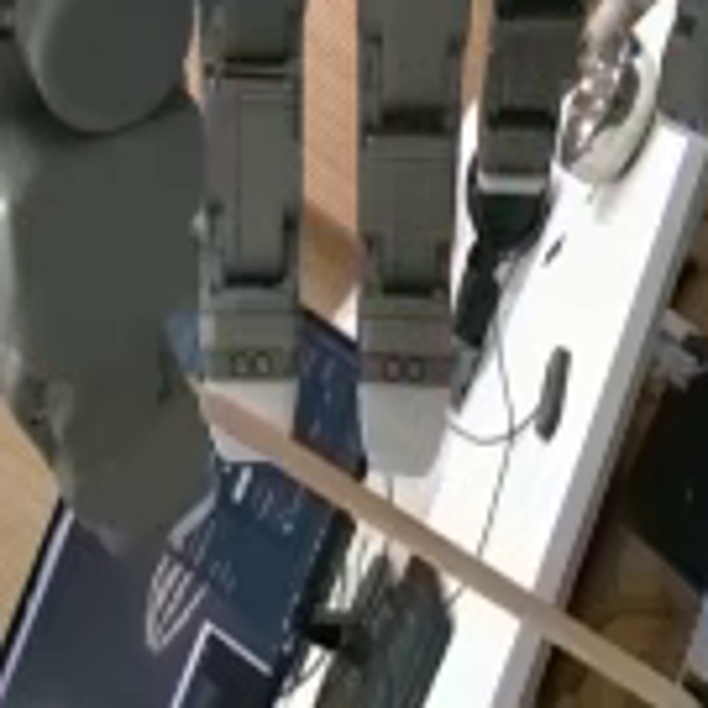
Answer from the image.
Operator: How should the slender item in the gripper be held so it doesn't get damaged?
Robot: Gently, without bending it.
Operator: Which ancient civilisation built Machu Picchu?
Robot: The Inca civilisation built Machu Picchu in the 15th century.
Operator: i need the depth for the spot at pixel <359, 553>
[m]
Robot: Around 1.08 m.
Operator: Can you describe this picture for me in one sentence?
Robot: A dark grey robot hand with pale fingertips holds a thin wooden stick above a cluttered area with a white desk surface, cables and a dark blue printed item.
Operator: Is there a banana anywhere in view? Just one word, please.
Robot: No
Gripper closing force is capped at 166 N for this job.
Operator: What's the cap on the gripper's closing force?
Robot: 166 N
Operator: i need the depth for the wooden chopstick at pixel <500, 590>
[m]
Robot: Around 0.16 m.
